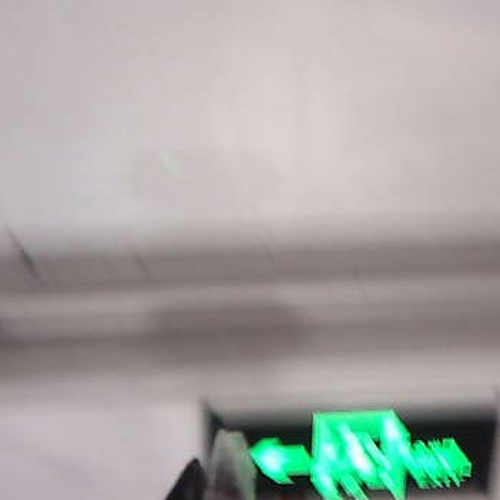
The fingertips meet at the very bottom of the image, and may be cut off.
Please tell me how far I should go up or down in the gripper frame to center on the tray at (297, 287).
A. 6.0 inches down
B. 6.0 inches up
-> A. 6.0 inches down
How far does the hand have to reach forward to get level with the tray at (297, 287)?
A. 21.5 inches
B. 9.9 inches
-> B. 9.9 inches
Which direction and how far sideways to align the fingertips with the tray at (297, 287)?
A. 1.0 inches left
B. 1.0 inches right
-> B. 1.0 inches right
